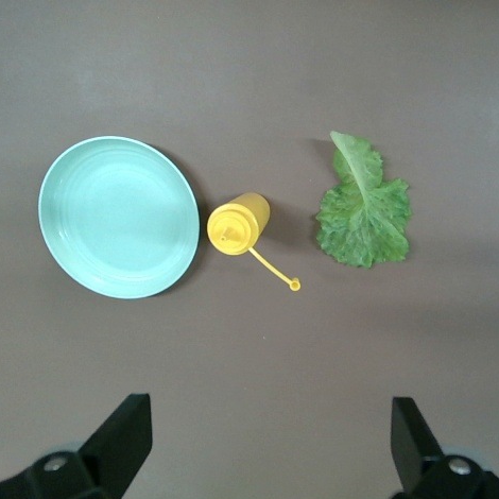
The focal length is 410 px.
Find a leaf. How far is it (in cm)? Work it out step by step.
Position in the image: (364, 214)
Edge pixels: (357, 265), (376, 152)
Span in the image = sqrt((376 - 357)^2 + (265 - 152)^2) = 115 px
True span ≈ 13.9 cm
Distance = focal length * true span / span in the image = 410 * 13.9 / 115 = 49.6 cm
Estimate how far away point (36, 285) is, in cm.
54.9
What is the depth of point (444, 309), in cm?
53.6
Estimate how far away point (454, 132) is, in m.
0.481
